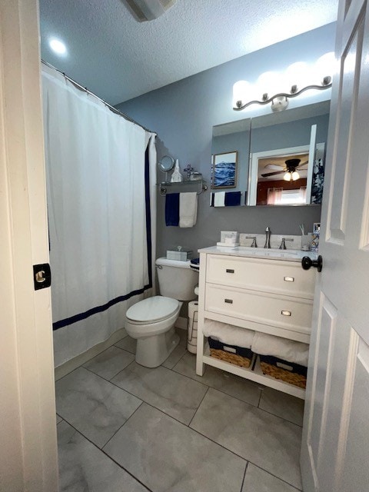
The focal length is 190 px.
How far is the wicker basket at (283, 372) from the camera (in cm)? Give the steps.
Opposite edges: (259, 362), (306, 378)
Real size ~ 29.9 cm
Size in the image = sqrt((306 - 259)**2 + (378 - 362)**2) = 50 px
Distance = focal length * real size / size in the image = 190 * 29.9 / 50 = 113.6 cm
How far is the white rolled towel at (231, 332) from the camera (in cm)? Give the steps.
Opposite edges: (203, 328), (252, 341)
Real size ~ 33.4 cm
Size in the image = sqrt((252 - 203)**2 + (341 - 328)**2) = 51 px
Distance = focal length * real size / size in the image = 190 * 33.4 / 51 = 124.4 cm
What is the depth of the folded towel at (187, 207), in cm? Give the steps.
Opposite edges: (188, 192), (188, 228)
Real size ~ 33.9 cm
Size in the image = 228 - 192 = 36 px
Distance = focal length * real size / size in the image = 190 * 33.9 / 36 = 178.9 cm
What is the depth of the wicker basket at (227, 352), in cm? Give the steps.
Opposite edges: (208, 347), (252, 360)
Real size ~ 30.9 cm
Size in the image = sqrt((252 - 208)**2 + (360 - 347)**2) = 46 px
Distance = focal length * real size / size in the image = 190 * 30.9 / 46 = 127.6 cm
